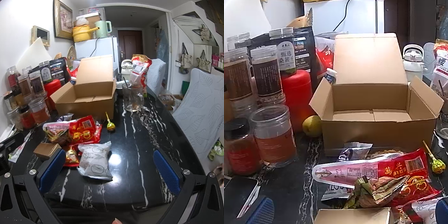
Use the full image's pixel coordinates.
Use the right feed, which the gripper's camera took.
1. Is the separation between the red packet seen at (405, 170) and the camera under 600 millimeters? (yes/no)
yes
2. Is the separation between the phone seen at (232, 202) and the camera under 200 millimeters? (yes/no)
no
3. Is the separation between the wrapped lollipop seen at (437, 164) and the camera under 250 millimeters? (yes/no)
no
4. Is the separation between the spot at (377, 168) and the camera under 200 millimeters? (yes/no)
no
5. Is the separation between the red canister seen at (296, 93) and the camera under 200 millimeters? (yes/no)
no
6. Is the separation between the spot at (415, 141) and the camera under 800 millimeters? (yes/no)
yes
